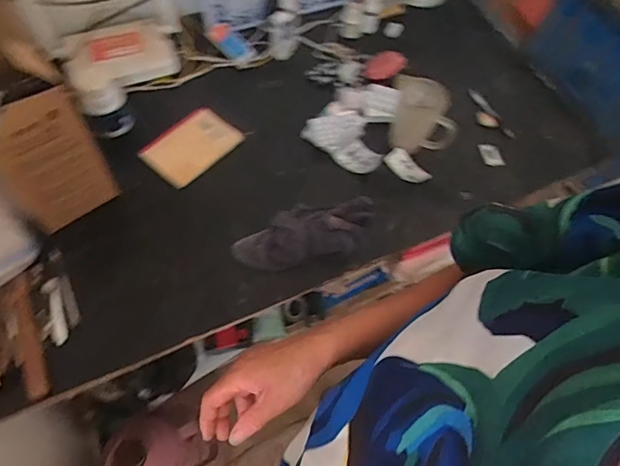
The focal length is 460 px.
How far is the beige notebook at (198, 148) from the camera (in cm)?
82.7
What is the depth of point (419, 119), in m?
0.775
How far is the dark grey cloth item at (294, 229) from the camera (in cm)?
73.7
